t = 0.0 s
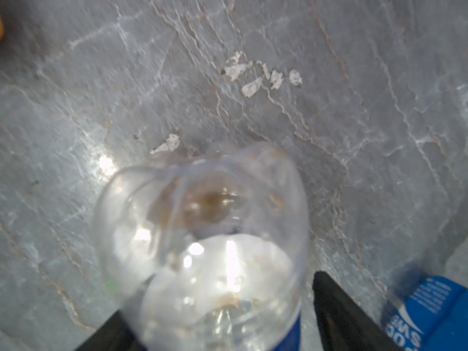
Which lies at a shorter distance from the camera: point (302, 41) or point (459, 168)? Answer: Point (302, 41).
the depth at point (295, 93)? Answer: 0.10 m.
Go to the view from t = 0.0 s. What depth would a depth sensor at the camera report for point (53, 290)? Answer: 0.10 m.
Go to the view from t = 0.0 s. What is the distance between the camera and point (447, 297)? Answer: 0.10 m.
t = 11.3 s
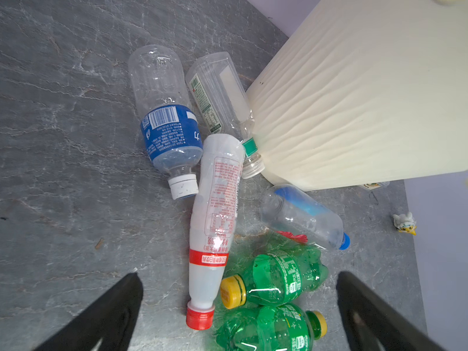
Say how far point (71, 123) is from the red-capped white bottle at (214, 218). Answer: 0.18 m.
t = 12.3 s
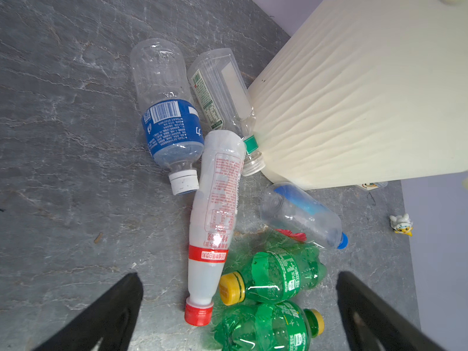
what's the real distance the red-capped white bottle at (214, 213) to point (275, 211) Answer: 0.10 m.
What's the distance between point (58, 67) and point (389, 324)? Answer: 0.32 m.
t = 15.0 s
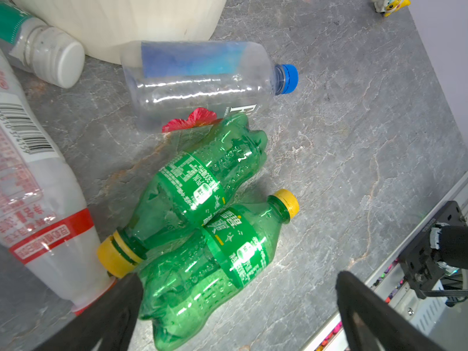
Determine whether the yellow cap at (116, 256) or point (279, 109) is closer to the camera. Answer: The yellow cap at (116, 256).
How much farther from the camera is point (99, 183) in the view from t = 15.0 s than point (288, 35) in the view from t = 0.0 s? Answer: 0.09 m.
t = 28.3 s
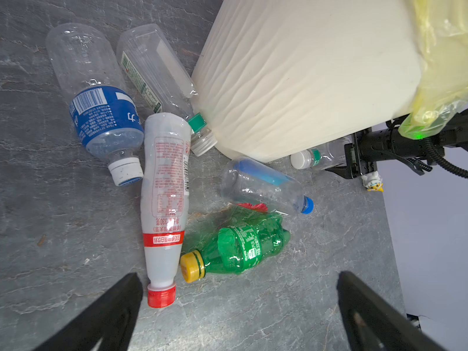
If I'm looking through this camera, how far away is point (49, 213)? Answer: 0.21 m.
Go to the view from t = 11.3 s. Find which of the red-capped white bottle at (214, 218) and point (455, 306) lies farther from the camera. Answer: Point (455, 306).
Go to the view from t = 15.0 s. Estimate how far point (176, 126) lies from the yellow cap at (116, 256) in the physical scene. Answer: 0.11 m.
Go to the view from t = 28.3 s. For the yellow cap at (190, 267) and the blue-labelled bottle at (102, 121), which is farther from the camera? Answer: The yellow cap.
